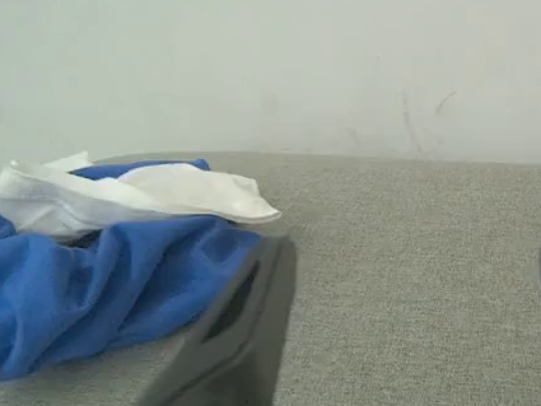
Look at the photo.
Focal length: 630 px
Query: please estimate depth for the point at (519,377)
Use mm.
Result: Depth: 260 mm.
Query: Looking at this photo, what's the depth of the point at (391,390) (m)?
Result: I'd estimate 0.273 m.
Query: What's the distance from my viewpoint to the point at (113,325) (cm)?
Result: Roughly 31.5 cm from the viewpoint.
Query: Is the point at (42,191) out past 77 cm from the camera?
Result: no
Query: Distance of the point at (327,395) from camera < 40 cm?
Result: yes
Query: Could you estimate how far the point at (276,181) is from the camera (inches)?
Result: Somewhere near 18.7 in.
